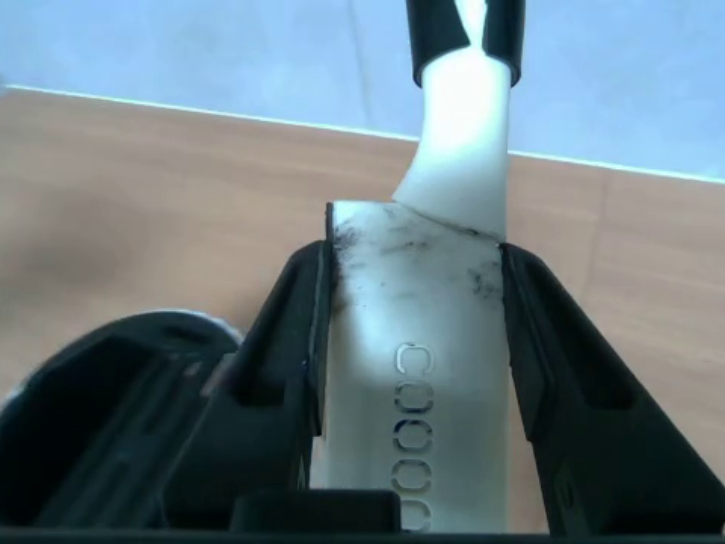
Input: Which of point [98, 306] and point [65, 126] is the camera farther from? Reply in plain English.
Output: Point [65, 126], it's more distant.
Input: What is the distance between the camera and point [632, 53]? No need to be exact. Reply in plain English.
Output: Depth: 0.44 metres.
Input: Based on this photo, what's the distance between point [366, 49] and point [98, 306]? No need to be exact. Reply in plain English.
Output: It comes to 0.41 metres.
